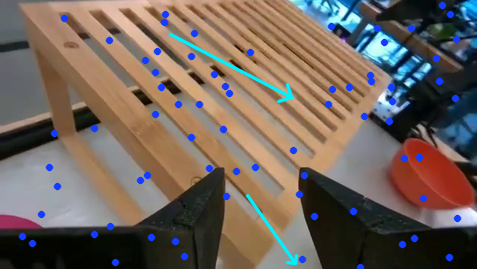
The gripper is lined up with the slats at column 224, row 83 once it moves 2.5 cm left and 2.6 cm up.
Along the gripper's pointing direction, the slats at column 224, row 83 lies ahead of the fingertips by 12.1 cm.
